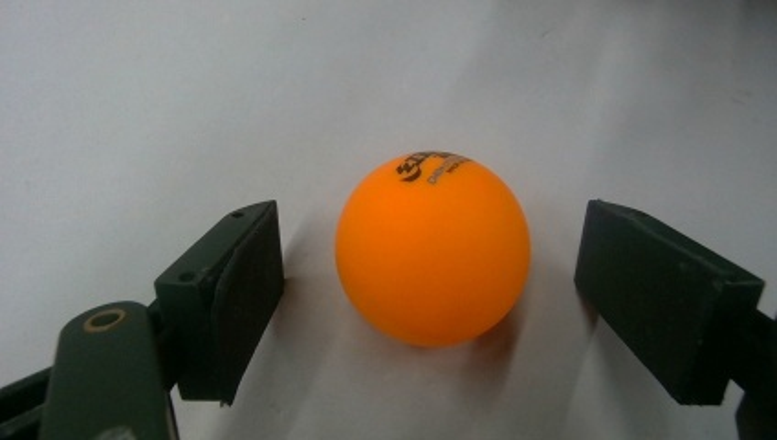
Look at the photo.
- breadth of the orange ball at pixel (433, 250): 36 millimeters
